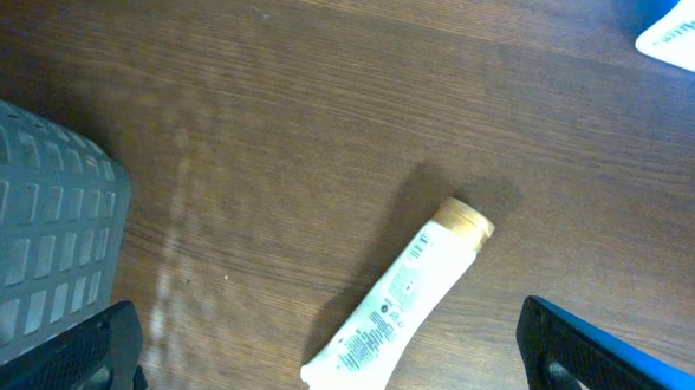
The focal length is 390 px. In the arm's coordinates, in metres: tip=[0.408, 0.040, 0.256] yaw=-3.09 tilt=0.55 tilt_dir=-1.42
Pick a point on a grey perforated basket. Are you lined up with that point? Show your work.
Grey perforated basket: pixel (40, 187)
Where the gripper would land: (347, 249)
Error right in the image ≈ -0.188 m
Error up in the image ≈ 0.045 m
Image right, in the arm's axes = (cos(yaw), sin(yaw)) = (cos(-3.09), sin(-3.09)) = (-0.999, -0.052)
Image up, in the arm's axes = (-sin(yaw), cos(yaw)) = (0.052, -0.999)
Move = error right × image right + error up × image up = -0.188 × (-0.999, -0.052) + 0.045 × (0.052, -0.999) = (0.190, -0.035) m
Goal = tip + move = (0.408, 0.040) + (0.190, -0.035) = (0.598, 0.005) m
Length of the move = √(0.190² + (-0.035)²) = 0.193 m
Lined up (within 0.02 m)? 0.193 ≥ 0.02, so no
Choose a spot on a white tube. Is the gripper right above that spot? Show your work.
White tube: pixel (348, 372)
Where the gripper would land: (347, 249)
Error right in the image ≈ 0.001 m
Error up in the image ≈ -0.098 m
Image right, in the arm's axes = (cos(yaw), sin(yaw)) = (cos(-3.09), sin(-3.09)) = (-0.999, -0.052)
Image up, in the arm's axes = (-sin(yaw), cos(yaw)) = (0.052, -0.999)
Move = error right × image right + error up × image up = 0.001 × (-0.999, -0.052) + (-0.098) × (0.052, -0.999) = (-0.006, 0.098) m
Goal = tip + move = (0.408, 0.040) + (-0.006, 0.098) = (0.402, 0.138) m
Length of the move = √((-0.006)² + 0.098²) = 0.098 m
Lined up (within 0.02 m)? 0.098 ≥ 0.02, so no
